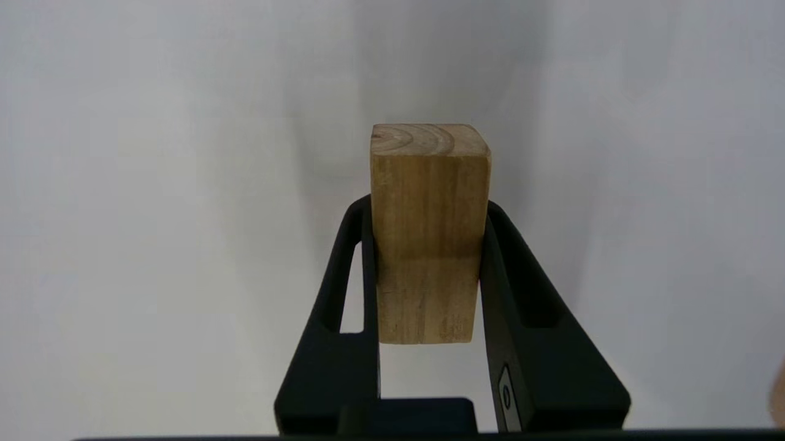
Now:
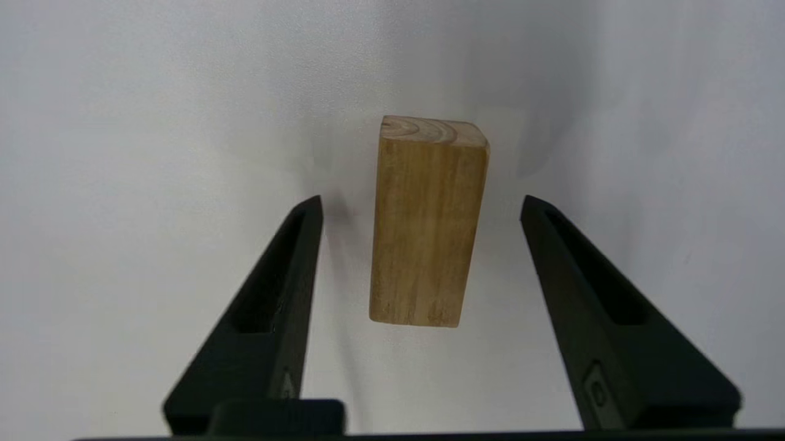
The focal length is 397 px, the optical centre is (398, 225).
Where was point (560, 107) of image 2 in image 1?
[523, 67]
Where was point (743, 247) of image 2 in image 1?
[677, 211]
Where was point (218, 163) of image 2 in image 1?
[188, 101]
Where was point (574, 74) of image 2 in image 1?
[537, 35]
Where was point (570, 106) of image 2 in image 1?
[532, 67]
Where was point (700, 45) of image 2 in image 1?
[647, 17]
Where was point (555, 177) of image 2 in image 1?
[516, 135]
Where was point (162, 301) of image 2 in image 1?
[119, 249]
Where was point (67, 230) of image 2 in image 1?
[14, 166]
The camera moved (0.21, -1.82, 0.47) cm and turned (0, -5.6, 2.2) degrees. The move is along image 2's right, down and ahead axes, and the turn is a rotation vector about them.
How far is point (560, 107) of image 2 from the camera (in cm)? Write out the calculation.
Match in image 1: (523, 67)
Lens distortion: small
Without the rotation = (523, 67) rotated by (0, 5.6, -2.2) degrees = (561, 56)
Parallax in y = 56 - 107 = -51 px
Pixels from centre = 56 - 225 = -169 px
Depth = (focal length * move down - pixels from centre * move ahead) / parallax = (397 * (-1.82) - (-169) * 0.47) / (-51) = (-722.54 - (-79.43)) / (-51) = -643.11 / (-51) = 12.6 cm
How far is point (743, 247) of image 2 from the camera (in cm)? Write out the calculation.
Match in image 1: (677, 211)
Lens distortion: small
Without the rotation = (677, 211) rotated by (0, 5.6, -2.2) degrees = (739, 198)
Parallax in y = 198 - 247 = -49 px
Pixels from centre = 198 - 225 = -27 px
Depth = (focal length * move down - pixels from centre * move ahead) / parallax = (397 * (-1.82) - (-27) * 0.47) / (-49) = (-722.54 - (-12.69)) / (-49) = -709.85 / (-49) = 14.5 cm
